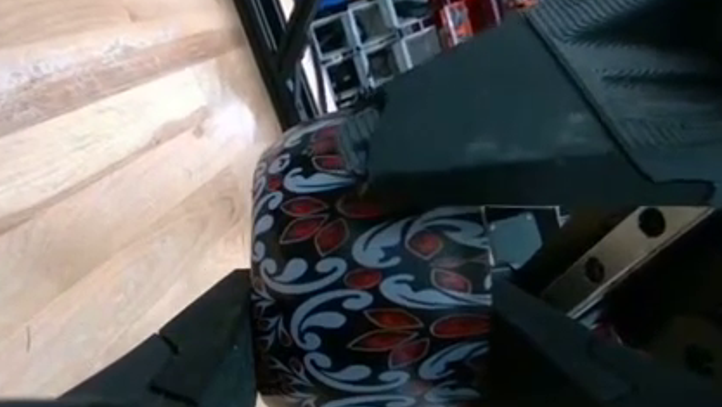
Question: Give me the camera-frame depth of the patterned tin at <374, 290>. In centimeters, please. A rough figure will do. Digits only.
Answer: 8

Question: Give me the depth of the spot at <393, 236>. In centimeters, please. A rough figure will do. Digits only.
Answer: 9

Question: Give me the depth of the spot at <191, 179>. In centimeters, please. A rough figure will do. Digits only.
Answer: 45

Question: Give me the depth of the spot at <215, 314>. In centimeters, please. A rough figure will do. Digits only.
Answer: 8

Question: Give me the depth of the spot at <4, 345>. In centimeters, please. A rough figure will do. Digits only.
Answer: 27

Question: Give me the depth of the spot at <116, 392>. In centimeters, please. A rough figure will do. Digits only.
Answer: 6

